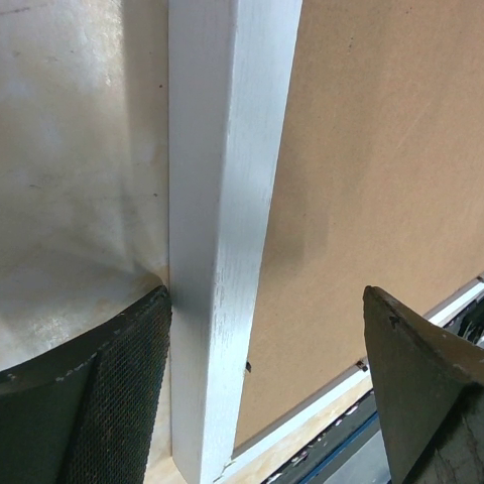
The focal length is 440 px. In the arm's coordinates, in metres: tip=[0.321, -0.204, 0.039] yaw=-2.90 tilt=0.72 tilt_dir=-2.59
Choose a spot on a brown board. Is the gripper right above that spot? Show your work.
Brown board: at (439, 131)
Going straight down, the gripper lands at: (229, 264)
Offset right in the picture ≈ 0.111 m
Offset up in the picture ≈ 0.026 m
Picture right, in the arm's axes = (cos(yaw), sin(yaw)) = (cos(-2.90), sin(-2.90)) = (-0.971, -0.239)
Picture up, in the arm's axes = (-sin(yaw), cos(yaw)) = (0.239, -0.971)
Move = offset right × picture right + offset up × picture up = 0.111 × (-0.971, -0.239) + 0.026 × (0.239, -0.971) = (-0.102, -0.052) m
Target = tip + move = (0.321, -0.204) + (-0.102, -0.052) = (0.219, -0.256) m
Distance to move = √((-0.102)² + (-0.052)²) = 0.114 m
Lined up (within 0.02 m)? 0.114 ≥ 0.02, so no
